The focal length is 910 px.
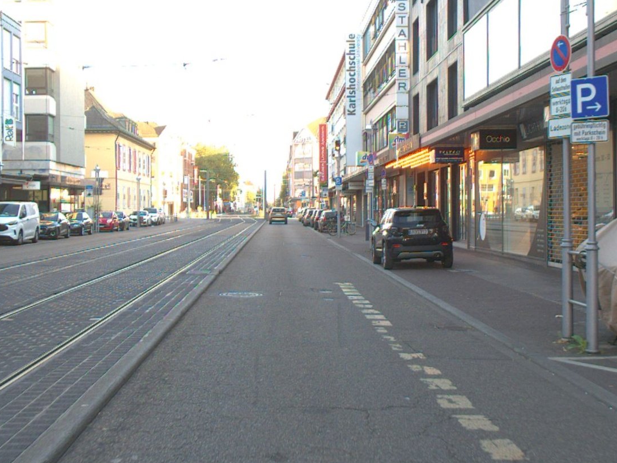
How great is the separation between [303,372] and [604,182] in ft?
40.4

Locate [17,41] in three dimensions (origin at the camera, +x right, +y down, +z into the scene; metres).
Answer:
(-18.34, -11.42, 56.99)

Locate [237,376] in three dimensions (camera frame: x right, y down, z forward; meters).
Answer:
(-0.65, 1.27, 8.43)

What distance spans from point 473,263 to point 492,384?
53.9ft

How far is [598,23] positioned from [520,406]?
1148cm

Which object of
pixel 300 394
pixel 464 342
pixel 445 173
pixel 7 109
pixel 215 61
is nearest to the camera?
pixel 300 394

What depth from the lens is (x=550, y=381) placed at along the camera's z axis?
8399 mm

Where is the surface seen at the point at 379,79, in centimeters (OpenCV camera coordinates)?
(469, -960, 6026)

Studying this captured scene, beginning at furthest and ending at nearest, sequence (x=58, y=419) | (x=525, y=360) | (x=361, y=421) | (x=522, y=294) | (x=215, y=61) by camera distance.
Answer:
(x=215, y=61), (x=522, y=294), (x=525, y=360), (x=361, y=421), (x=58, y=419)

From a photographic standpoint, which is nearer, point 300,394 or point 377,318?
point 300,394

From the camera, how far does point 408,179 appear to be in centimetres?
4886

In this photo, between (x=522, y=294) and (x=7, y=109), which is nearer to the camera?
(x=522, y=294)

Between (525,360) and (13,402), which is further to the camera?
(525,360)

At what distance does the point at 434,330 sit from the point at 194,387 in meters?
4.93

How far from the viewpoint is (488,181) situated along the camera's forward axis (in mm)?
31497

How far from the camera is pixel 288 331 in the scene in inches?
451

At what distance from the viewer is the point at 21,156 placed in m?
65.9

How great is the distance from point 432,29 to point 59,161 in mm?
36852

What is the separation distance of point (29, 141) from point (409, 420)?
6326 centimetres

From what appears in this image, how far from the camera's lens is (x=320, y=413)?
6927 millimetres

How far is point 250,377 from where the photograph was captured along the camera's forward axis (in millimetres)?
8411

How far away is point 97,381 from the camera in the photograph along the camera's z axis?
301 inches

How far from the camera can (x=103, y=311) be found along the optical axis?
12916mm
